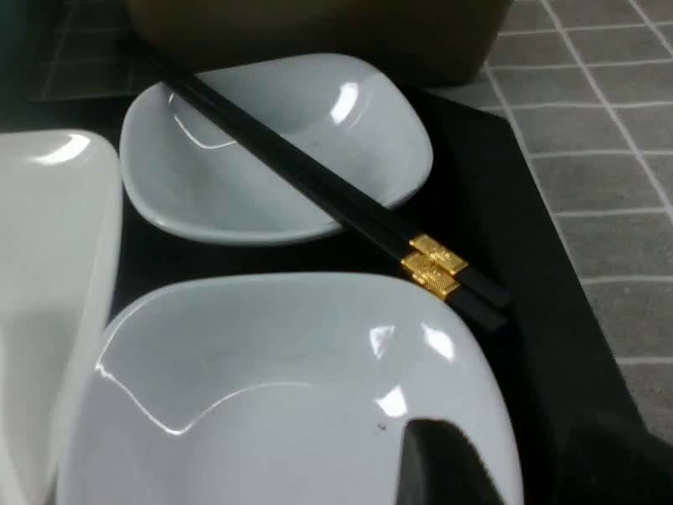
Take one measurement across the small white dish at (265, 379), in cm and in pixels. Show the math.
Physical size ≈ 13.0 cm
Opposite edges: (77, 418), (508, 418)
Size in the image = 508 - 77 = 431 px
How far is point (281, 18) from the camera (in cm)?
35.8
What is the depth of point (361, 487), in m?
0.23
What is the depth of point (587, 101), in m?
0.38
